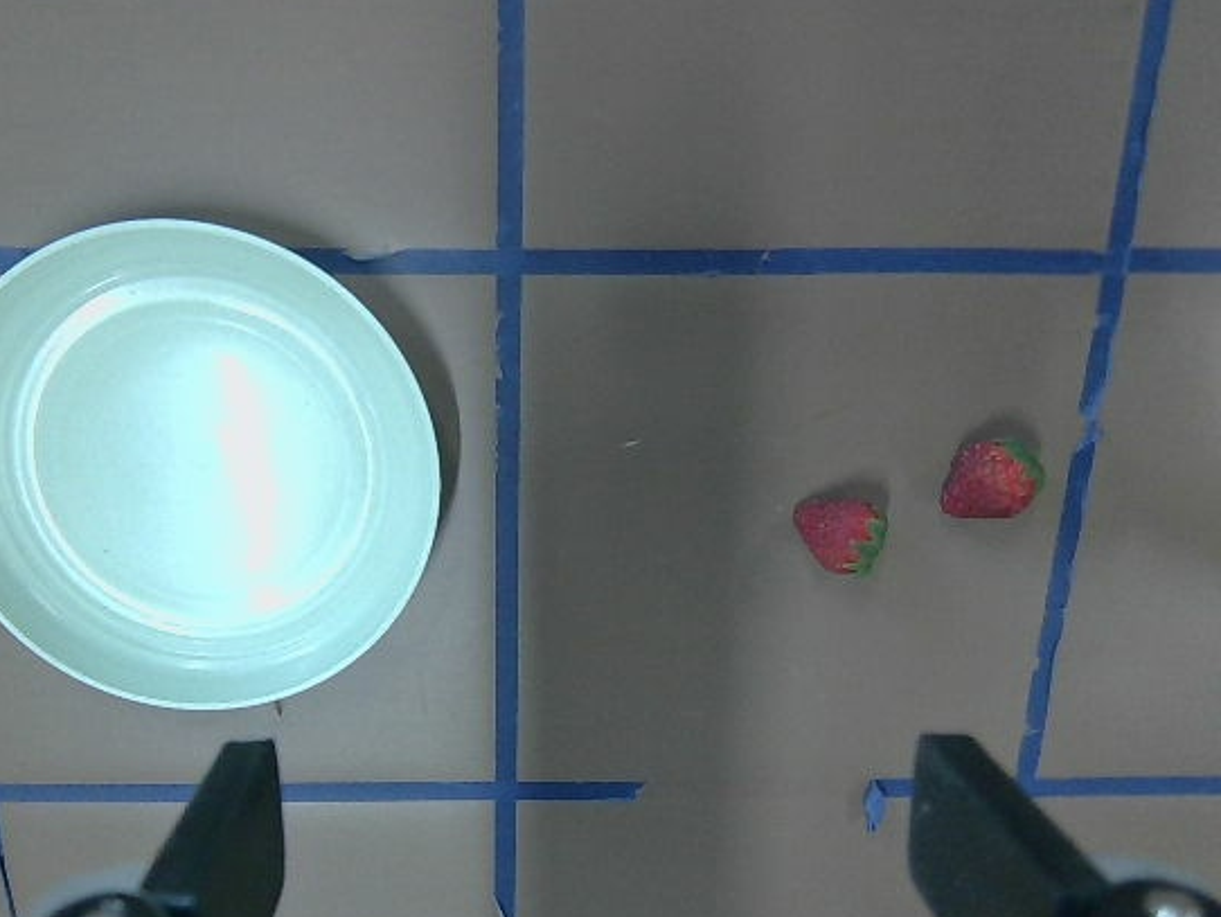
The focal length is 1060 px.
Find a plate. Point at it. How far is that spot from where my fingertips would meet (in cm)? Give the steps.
Where the fingertips would meet: at (594, 765), depth ≈ 15.9 cm
Plate: at (188, 463), depth ≈ 42.9 cm
Forward = object depth - fingertip depth = 42.9 - 15.9 = 27.0 cm
Right of the fingertips ≈ -14.6 cm
Down from the fingertips ≈ -5.8 cm
Distance = √(forward² + right² + down²) = √(27.0² + (-14.6)² + (-5.8)²) = 31.2 cm
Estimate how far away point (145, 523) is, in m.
0.436
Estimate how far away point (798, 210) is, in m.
0.407
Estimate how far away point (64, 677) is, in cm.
46.3
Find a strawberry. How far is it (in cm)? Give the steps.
Pixel: (843, 530)
Opposite edges: (803, 536), (884, 536)
Span in pixels = 884 - 803 = 81 px
Physical span ≈ 3.2 cm
Depth = focal length × physical span / span in pixels = 1060 × 3.2 / 81 = 41.9 cm
